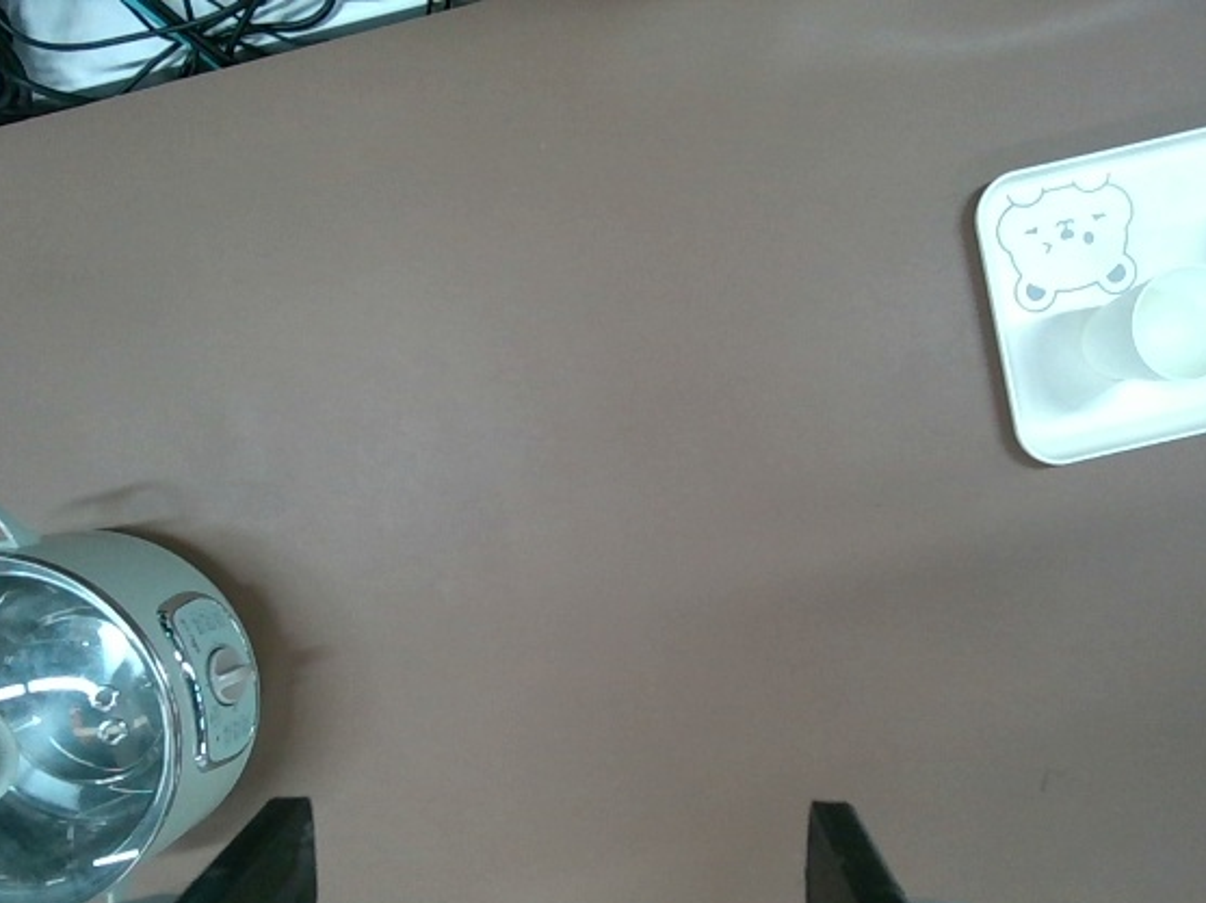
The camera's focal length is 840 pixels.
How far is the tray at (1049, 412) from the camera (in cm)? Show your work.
Real span ≈ 22.4 cm
Opposite edges: (1128, 145), (1193, 435)
Span in pixels = √((1193 − 1128)² + (435 − 145)²) = 297 px
Distance = focal length × real span ÷ span in pixels = 840 × 22.4 ÷ 297 = 63.4 cm
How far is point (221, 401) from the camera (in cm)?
64.8
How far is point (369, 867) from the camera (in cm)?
67.2
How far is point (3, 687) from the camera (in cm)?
56.6
